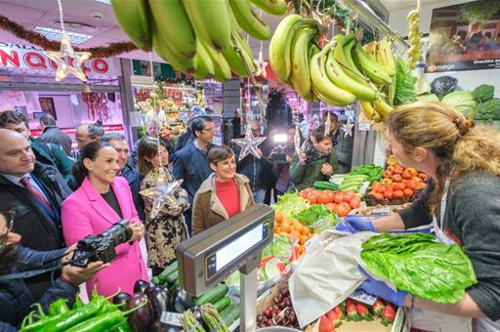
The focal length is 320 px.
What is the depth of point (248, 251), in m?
0.665
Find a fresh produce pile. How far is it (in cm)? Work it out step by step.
Location: (419, 265)
Endpoints: (362, 247), (476, 282)
Apparent size = sqrt((476 - 362)^2 + (282 - 247)^2) = 119 px
True size: about 33.1 cm
Distance = focal length * true size / apparent size = 320 * 33.1 / 119 = 89.0 cm
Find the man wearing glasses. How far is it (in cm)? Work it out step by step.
Location: (194, 160)
Endpoints: (189, 234), (203, 116)
Apparent size = sqrt((203 - 189)^2 + (234 - 116)^2) = 119 px
True size: about 88.7 cm
Distance = focal length * true size / apparent size = 320 * 88.7 / 119 = 238.5 cm
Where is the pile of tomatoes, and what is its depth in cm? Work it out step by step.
Location: (333, 199)
Endpoints: (299, 193), (359, 204)
Apparent size = sqrt((359 - 299)^2 + (204 - 193)^2) = 61 px
True size: about 36.5 cm
Distance = focal length * true size / apparent size = 320 * 36.5 / 61 = 191.5 cm
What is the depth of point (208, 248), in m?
0.595
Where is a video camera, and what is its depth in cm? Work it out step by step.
Location: (102, 245)
Endpoints: (71, 264), (129, 228)
Apparent size = sqrt((129 - 71)^2 + (264 - 228)^2) = 68 px
True size: about 24.6 cm
Distance = focal length * true size / apparent size = 320 * 24.6 / 68 = 115.8 cm
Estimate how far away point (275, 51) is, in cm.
92.4
